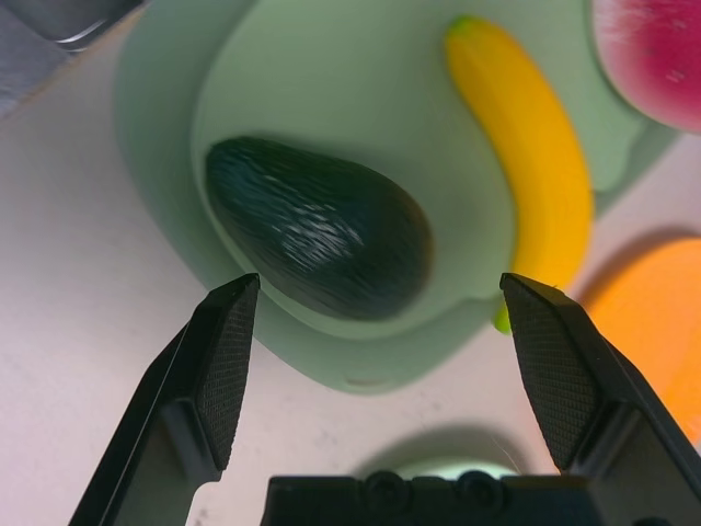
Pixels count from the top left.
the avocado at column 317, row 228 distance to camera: 16.7 centimeters
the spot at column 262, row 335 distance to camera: 19.6 centimeters
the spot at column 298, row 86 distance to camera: 16.9 centimeters
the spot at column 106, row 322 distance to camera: 17.2 centimeters
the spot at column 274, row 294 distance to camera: 19.3 centimeters
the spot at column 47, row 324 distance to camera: 16.5 centimeters
